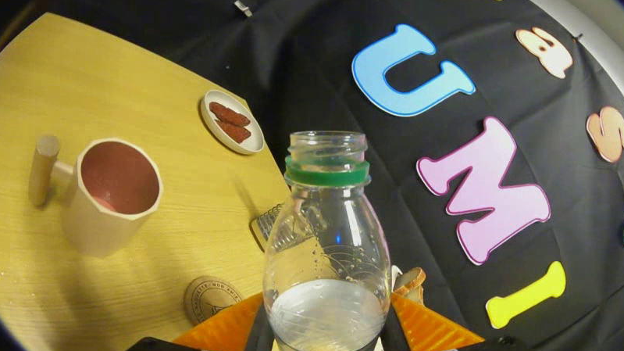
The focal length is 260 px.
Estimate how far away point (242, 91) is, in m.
0.842
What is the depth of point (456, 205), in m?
0.598
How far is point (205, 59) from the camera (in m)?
0.858
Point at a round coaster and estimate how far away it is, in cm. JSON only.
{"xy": [211, 298], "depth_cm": 25.2}
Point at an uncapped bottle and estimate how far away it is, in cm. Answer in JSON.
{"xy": [326, 258], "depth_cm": 9.4}
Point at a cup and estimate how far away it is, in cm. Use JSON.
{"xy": [110, 198], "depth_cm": 18.9}
